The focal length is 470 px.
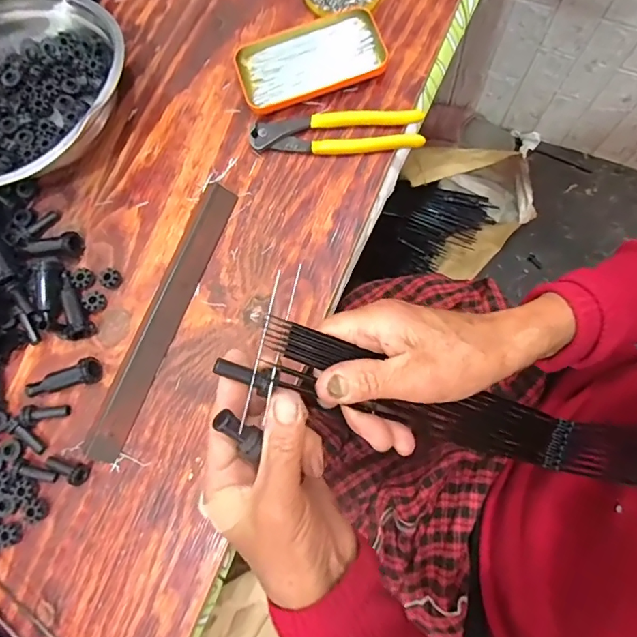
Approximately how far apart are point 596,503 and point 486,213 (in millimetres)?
925

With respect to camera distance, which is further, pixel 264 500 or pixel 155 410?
pixel 155 410

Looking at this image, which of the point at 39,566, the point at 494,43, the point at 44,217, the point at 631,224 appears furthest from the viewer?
the point at 631,224

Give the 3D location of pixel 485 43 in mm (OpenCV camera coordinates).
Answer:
(367, -606, 998)

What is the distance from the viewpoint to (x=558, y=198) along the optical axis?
1220 millimetres

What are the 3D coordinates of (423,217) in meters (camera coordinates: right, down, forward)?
(0.250, -0.240, 1.101)

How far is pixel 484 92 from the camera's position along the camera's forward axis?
1.14 metres

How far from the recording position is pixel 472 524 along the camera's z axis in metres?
0.46

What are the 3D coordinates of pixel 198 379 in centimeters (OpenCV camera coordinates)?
(-10.7, 5.4, 43.0)

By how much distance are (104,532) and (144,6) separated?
0.54 metres

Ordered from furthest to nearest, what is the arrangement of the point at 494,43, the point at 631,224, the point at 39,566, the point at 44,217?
1. the point at 631,224
2. the point at 494,43
3. the point at 44,217
4. the point at 39,566

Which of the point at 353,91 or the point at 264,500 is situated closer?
the point at 264,500

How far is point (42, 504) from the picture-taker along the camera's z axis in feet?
1.39

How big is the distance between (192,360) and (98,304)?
0.10 meters

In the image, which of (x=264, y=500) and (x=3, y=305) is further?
(x=3, y=305)

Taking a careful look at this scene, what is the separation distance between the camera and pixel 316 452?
291 millimetres

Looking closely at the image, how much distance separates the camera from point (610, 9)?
2.631 ft

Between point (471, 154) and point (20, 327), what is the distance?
2.869 feet

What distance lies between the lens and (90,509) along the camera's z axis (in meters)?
0.42

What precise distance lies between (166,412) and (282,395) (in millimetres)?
201

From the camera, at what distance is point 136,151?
0.48 metres

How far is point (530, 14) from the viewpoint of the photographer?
2.859ft

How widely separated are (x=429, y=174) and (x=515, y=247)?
14.88 inches
